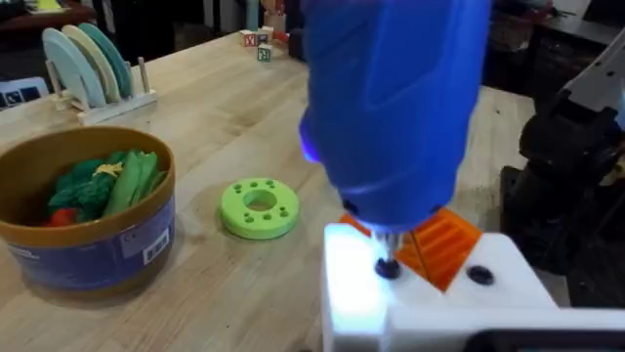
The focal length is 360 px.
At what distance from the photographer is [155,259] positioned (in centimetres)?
30.5

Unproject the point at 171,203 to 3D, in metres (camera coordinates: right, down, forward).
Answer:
(-0.117, 0.020, 0.301)

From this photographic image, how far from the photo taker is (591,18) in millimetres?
1823

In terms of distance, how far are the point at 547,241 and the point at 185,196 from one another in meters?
0.415

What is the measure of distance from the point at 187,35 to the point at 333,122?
2949 mm

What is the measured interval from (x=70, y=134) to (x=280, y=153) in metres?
0.261

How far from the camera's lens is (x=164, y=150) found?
1.057 ft

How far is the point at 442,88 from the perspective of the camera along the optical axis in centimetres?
7.9

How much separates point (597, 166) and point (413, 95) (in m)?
0.375

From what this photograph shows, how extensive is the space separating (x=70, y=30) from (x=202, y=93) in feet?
0.693

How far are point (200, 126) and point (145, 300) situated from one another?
1.020ft

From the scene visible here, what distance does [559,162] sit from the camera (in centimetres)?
36.6

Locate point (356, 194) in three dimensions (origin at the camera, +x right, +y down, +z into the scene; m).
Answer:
(0.013, 0.004, 0.098)

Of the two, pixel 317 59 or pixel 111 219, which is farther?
pixel 111 219

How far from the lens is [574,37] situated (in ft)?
4.867

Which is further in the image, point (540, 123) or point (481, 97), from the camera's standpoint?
point (481, 97)

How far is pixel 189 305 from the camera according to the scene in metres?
0.307

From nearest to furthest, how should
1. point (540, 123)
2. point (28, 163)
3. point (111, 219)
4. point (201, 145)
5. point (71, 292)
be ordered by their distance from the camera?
1. point (111, 219)
2. point (71, 292)
3. point (28, 163)
4. point (540, 123)
5. point (201, 145)

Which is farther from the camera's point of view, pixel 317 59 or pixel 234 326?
pixel 234 326

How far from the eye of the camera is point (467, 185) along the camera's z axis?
1.681 feet

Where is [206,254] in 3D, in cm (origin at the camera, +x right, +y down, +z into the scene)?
(-10.3, 7.4, 35.3)

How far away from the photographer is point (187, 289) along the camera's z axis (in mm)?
319

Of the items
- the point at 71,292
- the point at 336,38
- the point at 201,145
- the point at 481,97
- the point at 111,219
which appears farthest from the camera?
the point at 481,97
